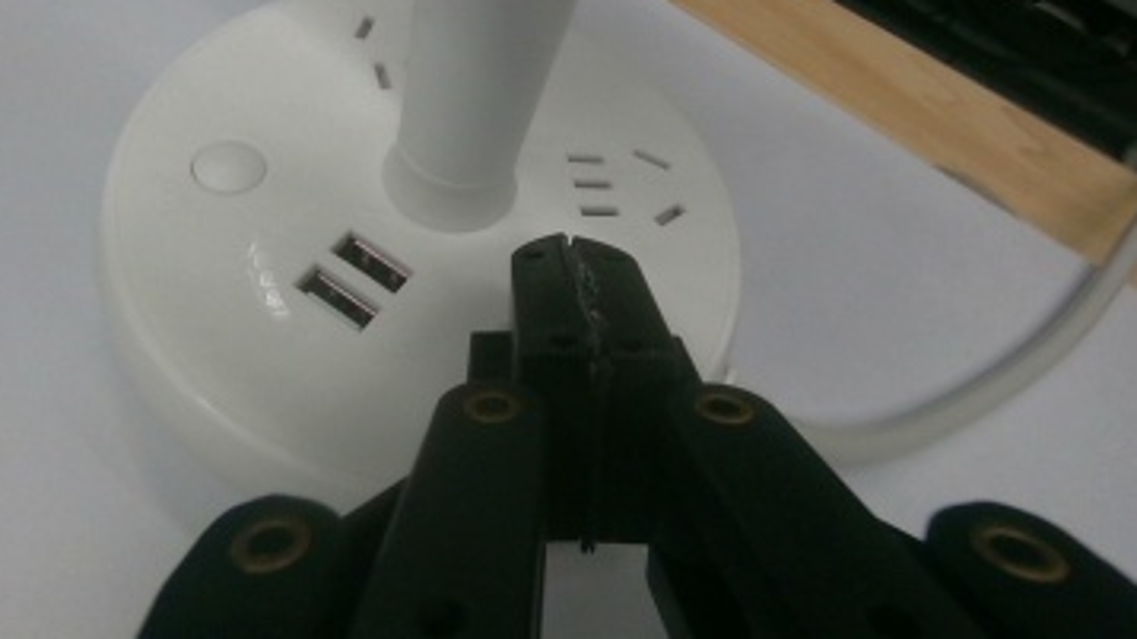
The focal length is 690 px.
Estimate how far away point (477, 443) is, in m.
0.07
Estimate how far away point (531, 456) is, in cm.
6.3
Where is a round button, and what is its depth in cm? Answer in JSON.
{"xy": [227, 170], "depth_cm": 11.7}
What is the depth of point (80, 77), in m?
0.16
